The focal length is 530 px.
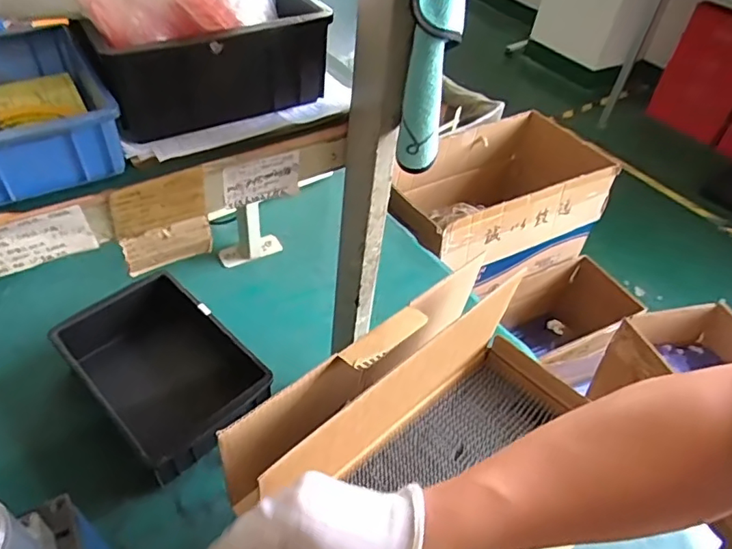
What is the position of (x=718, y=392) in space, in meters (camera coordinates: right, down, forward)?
(0.209, 0.070, 0.332)

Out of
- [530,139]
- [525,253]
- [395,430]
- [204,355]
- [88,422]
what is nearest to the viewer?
[395,430]

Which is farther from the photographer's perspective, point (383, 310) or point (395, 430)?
point (383, 310)

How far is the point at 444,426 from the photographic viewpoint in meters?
0.579

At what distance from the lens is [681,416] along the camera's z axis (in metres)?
0.332

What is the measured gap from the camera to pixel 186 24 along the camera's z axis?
1.429ft

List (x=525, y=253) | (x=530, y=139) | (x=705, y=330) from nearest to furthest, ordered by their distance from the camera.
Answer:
(x=705, y=330) < (x=525, y=253) < (x=530, y=139)

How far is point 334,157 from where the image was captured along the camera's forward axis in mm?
547

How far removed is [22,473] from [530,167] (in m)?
1.656

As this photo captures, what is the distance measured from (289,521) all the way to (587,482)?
0.182m

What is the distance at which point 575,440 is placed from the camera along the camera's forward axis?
343mm

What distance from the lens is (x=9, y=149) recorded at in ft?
1.231

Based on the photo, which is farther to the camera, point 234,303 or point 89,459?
point 234,303

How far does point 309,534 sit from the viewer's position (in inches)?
12.18

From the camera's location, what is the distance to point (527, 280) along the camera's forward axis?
1.740 m

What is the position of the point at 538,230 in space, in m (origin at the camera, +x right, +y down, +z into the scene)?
(0.496, -0.126, 1.582)

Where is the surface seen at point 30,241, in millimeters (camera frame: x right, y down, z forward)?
(-275, -27, 422)

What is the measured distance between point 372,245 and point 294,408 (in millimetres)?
219

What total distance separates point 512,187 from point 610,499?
5.383 ft

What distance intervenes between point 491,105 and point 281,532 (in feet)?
5.783

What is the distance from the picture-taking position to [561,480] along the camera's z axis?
33.4 centimetres

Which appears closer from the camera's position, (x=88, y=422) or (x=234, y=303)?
(x=88, y=422)

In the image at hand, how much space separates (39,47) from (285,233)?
0.612 meters
